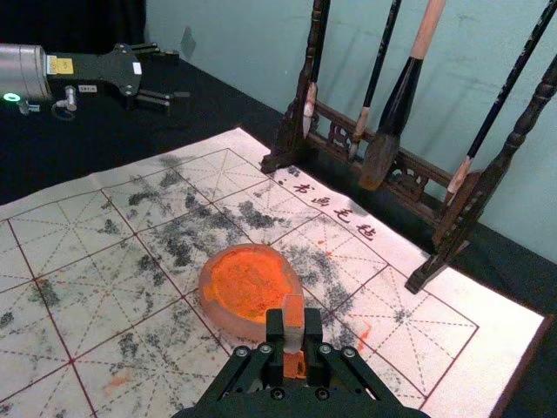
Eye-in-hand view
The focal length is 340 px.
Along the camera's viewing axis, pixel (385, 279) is 357mm out.
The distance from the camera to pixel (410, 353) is 295mm.
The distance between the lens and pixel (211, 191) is 447mm.
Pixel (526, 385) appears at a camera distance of 282mm.
